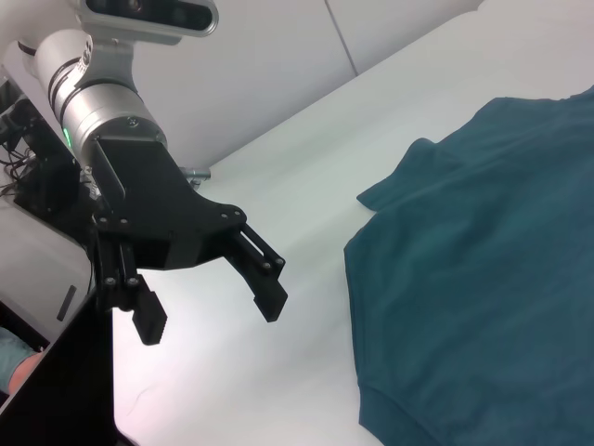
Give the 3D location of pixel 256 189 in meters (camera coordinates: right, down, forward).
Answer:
(-0.056, -0.043, 0.676)

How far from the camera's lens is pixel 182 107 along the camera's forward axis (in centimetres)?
77.6

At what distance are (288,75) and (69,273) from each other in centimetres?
108.2

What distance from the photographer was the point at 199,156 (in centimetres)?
81.3

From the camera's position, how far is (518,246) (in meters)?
0.392

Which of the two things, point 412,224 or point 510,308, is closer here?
point 510,308

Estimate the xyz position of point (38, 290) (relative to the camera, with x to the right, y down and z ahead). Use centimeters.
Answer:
(-71.5, 17.8, 153.6)

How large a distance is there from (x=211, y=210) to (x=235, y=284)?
9.02 inches

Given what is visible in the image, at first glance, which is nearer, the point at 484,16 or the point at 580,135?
the point at 580,135

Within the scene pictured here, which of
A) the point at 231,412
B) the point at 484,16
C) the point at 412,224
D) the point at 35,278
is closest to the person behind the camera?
the point at 231,412

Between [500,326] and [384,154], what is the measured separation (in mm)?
283

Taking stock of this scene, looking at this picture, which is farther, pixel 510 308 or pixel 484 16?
pixel 484 16

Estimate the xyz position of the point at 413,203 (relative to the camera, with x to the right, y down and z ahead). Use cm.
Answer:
(9.5, -1.9, 48.5)

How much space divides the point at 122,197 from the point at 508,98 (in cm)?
41.3

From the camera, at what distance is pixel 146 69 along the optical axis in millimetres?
741

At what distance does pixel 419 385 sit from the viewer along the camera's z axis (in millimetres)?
340

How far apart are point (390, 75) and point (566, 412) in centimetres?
55.1

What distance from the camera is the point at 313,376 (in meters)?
0.393

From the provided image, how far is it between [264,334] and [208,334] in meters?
0.064

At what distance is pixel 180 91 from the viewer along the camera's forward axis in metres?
0.768

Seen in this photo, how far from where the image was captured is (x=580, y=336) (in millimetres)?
318

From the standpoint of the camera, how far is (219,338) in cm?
47.7

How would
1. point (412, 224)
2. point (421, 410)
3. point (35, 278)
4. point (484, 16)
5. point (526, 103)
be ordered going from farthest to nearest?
point (35, 278) → point (484, 16) → point (526, 103) → point (412, 224) → point (421, 410)
